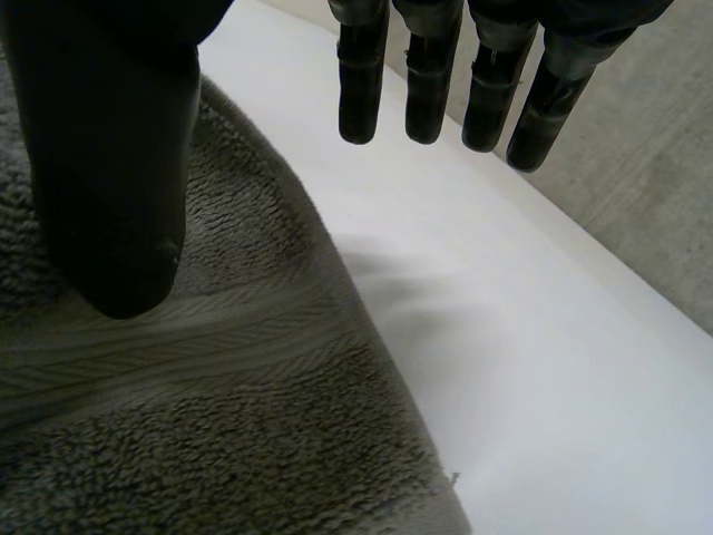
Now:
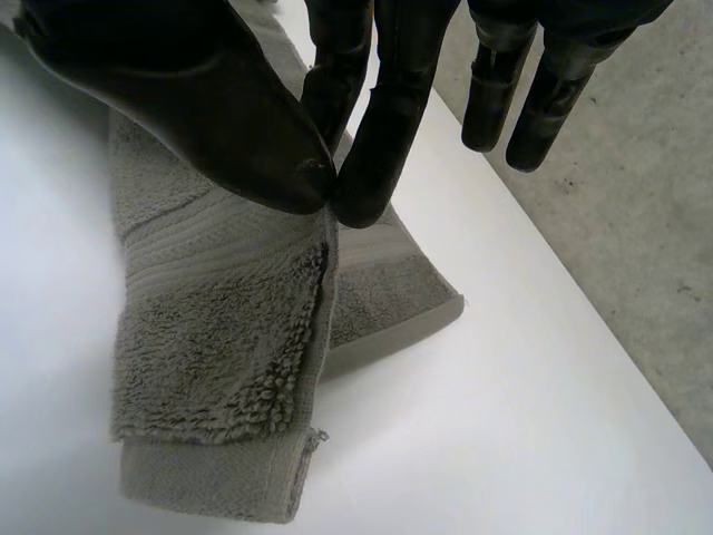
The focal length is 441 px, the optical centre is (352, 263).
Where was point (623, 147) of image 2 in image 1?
out of view
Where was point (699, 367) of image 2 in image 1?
out of view
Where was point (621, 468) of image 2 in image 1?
out of view
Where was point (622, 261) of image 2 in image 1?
out of view
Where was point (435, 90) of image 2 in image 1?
[545, 197]
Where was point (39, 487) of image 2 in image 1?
out of view
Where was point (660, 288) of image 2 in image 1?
out of view
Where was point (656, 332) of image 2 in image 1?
out of view
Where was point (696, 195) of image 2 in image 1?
out of view
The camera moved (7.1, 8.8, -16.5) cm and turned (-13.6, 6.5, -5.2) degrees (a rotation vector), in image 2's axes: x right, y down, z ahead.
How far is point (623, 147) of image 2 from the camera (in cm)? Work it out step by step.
Match in image 1: out of view, so can't triangulate
Depth ≈ 59.5 cm
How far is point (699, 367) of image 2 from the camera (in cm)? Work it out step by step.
Match in image 1: out of view, so can't triangulate
Depth ≈ 56.7 cm
